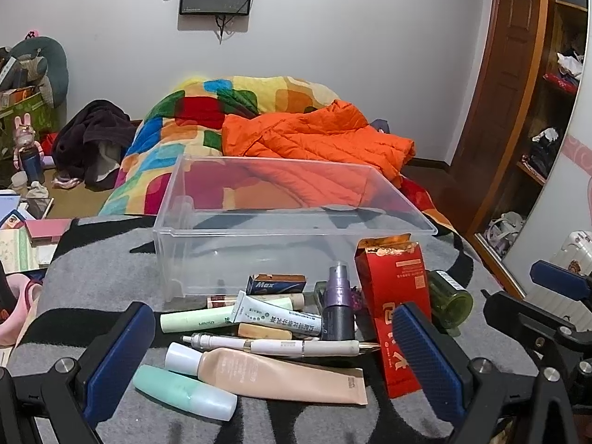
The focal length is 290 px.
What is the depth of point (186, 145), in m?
0.726
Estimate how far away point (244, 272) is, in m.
0.240
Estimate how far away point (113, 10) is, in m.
1.148
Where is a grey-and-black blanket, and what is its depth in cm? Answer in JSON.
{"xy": [274, 434], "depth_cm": 14.9}
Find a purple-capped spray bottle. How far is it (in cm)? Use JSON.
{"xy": [338, 305], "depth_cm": 21.2}
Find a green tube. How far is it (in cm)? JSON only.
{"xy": [194, 321], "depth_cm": 20.9}
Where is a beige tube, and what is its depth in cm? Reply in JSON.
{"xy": [282, 377], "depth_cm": 17.9}
